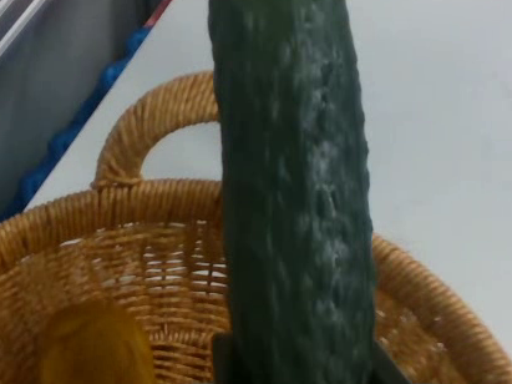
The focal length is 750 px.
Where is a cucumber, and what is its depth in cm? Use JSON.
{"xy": [292, 217], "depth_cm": 13.5}
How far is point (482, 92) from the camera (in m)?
0.46
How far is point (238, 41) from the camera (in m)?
0.14
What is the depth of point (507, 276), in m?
0.39
